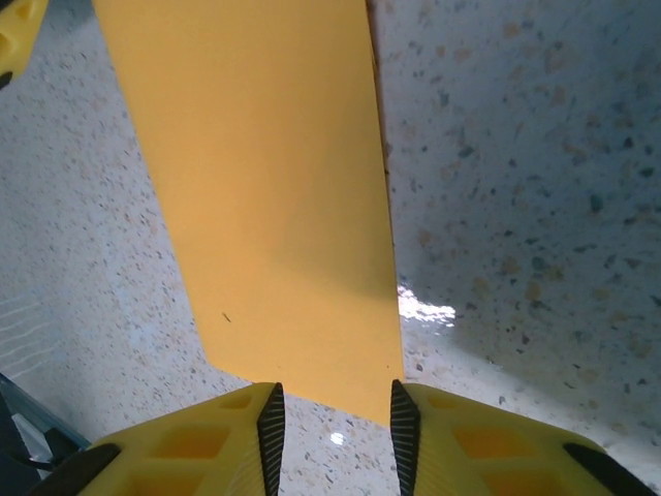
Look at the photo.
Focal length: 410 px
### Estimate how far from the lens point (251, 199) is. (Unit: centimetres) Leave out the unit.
12.9

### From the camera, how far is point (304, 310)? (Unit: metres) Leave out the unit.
0.132

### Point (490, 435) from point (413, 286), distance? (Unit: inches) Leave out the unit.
1.7

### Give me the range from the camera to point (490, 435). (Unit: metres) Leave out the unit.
0.069

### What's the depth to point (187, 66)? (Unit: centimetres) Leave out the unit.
12.6

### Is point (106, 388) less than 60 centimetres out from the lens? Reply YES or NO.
YES

